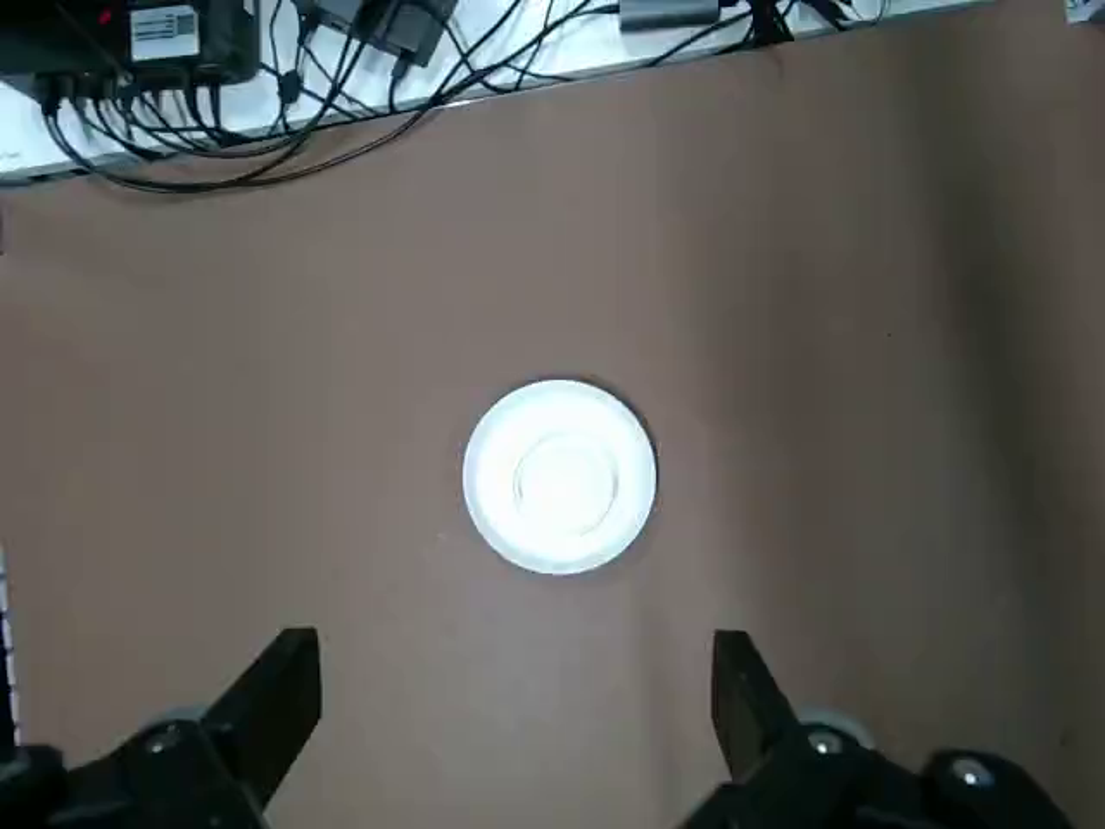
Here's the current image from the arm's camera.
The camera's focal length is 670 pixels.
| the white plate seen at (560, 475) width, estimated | 18.6 centimetres |
